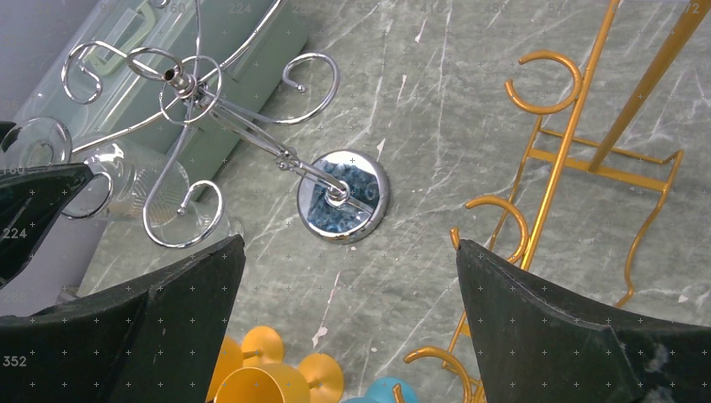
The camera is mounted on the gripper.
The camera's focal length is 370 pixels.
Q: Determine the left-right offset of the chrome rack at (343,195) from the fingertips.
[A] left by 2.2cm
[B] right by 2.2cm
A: [A] left by 2.2cm
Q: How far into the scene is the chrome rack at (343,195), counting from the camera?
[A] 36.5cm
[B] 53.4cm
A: [B] 53.4cm
